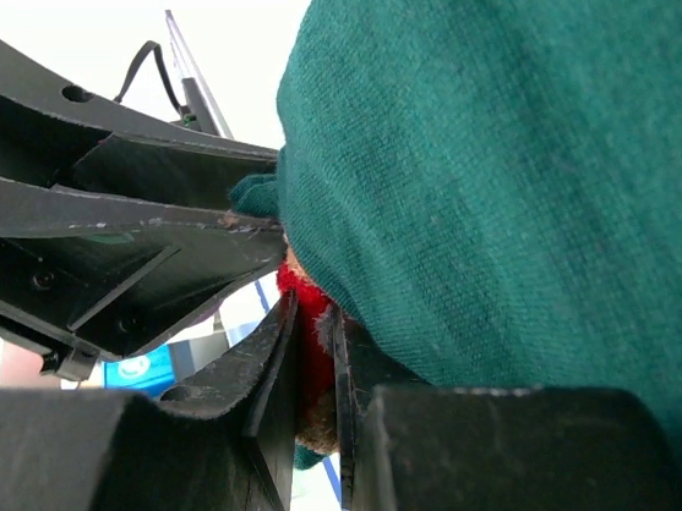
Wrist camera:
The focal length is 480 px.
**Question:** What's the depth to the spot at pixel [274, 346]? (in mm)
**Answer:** Its depth is about 98 mm.

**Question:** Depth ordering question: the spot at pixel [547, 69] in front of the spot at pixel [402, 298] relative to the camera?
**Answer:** Yes

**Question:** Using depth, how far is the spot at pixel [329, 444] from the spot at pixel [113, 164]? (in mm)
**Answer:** My estimate is 110 mm.

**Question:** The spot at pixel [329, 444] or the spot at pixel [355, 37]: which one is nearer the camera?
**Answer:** The spot at pixel [355, 37] is the nearer one.

